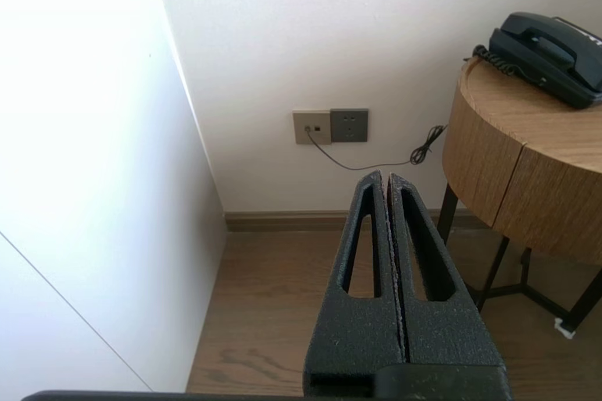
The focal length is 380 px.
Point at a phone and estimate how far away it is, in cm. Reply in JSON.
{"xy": [587, 70], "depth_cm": 51.4}
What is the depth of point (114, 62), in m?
0.58
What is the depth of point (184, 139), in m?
0.84
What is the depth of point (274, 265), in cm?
111.7
